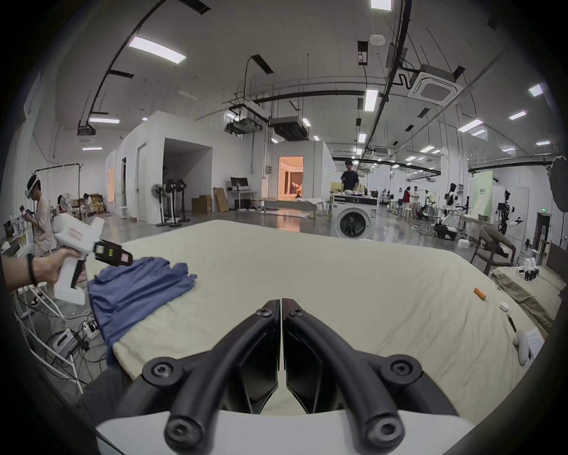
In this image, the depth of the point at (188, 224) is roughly 3767 millimeters.
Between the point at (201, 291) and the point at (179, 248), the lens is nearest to the point at (201, 291).
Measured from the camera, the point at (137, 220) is 3998 millimeters away.
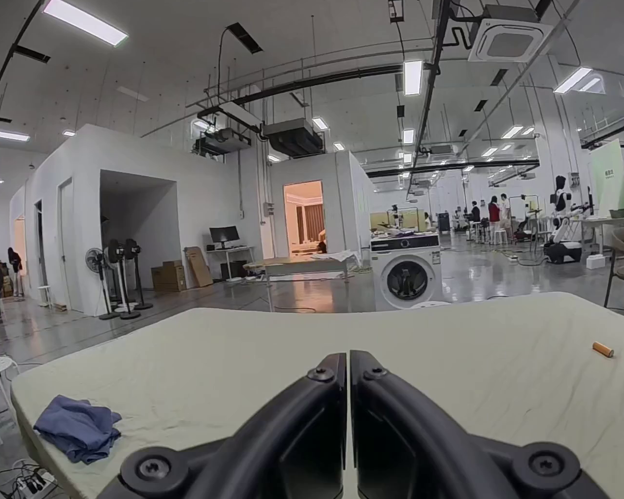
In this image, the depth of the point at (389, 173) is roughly 8018 millimeters.
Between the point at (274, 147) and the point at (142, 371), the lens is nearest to the point at (142, 371).
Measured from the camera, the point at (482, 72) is 5826 millimeters away.
